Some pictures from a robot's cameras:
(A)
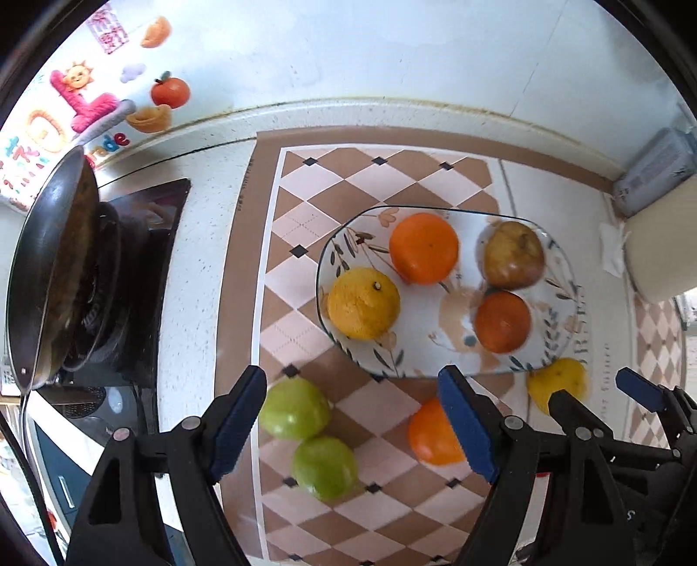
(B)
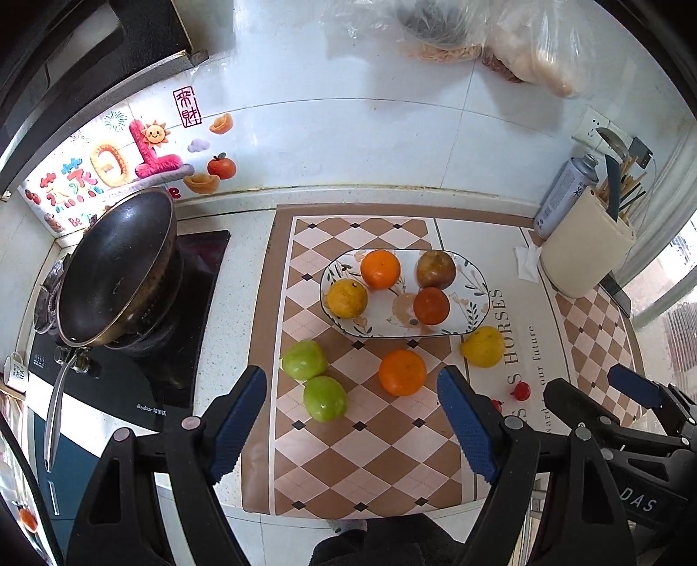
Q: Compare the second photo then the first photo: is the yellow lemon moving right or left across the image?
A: Left.
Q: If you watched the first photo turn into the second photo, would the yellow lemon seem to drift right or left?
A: Right.
